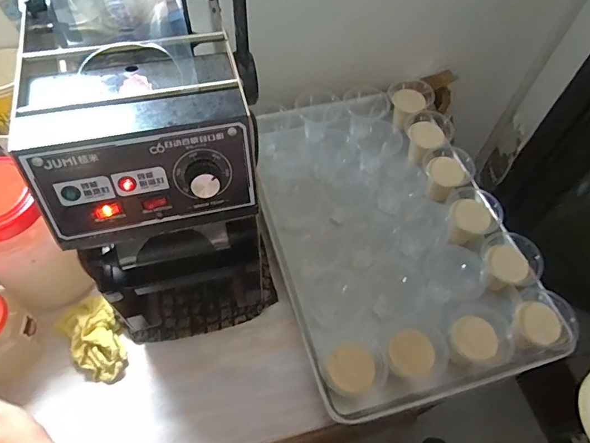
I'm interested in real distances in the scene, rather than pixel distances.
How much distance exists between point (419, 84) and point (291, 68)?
1.763 feet

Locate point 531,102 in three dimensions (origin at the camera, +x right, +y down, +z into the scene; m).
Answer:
(0.654, -0.328, 1.196)

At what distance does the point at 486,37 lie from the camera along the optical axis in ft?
4.17

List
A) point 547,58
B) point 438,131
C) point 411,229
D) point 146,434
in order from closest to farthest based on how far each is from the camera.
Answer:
1. point 146,434
2. point 411,229
3. point 438,131
4. point 547,58

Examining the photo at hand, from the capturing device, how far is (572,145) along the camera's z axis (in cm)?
134.6

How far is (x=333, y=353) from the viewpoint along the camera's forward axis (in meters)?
0.60

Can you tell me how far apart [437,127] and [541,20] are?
52.4 cm

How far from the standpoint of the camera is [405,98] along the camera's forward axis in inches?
35.29

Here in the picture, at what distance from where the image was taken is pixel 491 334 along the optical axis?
2.064ft

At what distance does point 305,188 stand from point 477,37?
0.90 meters

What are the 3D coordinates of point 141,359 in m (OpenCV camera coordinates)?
(-0.237, 0.212, 0.656)

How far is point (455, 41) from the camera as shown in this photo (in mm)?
1347

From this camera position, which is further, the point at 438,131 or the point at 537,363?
the point at 438,131

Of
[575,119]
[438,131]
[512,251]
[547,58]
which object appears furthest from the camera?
[575,119]

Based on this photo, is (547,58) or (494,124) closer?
(547,58)

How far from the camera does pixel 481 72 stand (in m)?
1.30

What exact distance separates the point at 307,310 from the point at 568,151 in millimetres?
1138

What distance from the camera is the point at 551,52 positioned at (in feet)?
3.63

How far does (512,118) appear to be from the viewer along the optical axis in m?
1.25

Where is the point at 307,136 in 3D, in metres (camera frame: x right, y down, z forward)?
(0.027, -0.181, 0.914)

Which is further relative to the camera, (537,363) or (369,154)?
(369,154)

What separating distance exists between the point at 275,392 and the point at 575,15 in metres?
1.09

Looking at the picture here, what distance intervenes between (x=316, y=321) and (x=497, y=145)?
95.4 centimetres
